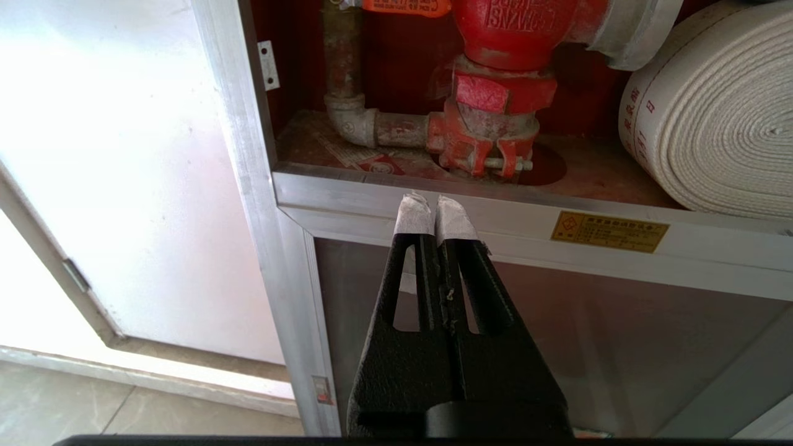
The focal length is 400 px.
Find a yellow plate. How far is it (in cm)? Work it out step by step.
Location: (609, 230)
Edges: (556, 225), (661, 239)
Apparent size = sqrt((661 - 556)^2 + (239 - 225)^2) = 106 px
True size: about 9.1 cm
Distance = focal length * true size / apparent size = 400 * 9.1 / 106 = 34.3 cm
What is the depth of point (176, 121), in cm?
62.2
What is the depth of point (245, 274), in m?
0.833
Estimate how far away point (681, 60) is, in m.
0.314
